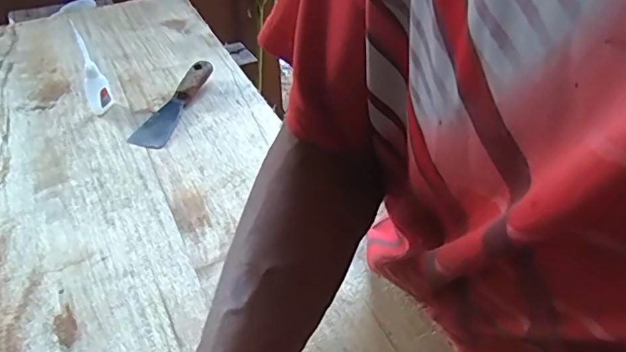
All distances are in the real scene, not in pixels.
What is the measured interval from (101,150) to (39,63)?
268 millimetres

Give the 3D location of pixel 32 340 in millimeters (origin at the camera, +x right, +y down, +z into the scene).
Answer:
(-222, 130, 412)

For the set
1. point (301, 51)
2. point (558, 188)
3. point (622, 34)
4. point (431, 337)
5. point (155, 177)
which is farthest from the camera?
point (155, 177)

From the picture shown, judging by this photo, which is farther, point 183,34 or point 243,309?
point 183,34

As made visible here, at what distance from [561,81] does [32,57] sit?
0.79 meters

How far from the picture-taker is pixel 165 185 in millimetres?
552

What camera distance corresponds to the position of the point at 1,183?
0.56 metres

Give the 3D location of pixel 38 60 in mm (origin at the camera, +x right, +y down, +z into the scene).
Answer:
(-411, -173, 772)

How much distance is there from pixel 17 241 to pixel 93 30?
0.48 metres

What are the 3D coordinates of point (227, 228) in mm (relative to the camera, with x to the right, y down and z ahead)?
(-82, 50, 503)

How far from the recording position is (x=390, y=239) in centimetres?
46.1

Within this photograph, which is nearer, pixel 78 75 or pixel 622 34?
pixel 622 34

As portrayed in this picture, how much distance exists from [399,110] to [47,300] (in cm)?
33.6

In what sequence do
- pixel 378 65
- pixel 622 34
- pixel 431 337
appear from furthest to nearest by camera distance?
pixel 431 337
pixel 378 65
pixel 622 34

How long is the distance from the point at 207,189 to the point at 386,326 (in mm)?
232

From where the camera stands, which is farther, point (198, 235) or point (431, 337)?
point (198, 235)

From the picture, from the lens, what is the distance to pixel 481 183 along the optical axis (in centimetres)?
25.8

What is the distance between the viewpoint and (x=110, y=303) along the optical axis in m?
0.44

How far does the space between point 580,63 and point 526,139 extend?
4.3 centimetres

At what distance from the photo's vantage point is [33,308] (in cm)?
43.5

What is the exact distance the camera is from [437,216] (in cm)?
31.4

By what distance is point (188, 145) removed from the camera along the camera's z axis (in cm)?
60.3

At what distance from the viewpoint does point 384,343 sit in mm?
408
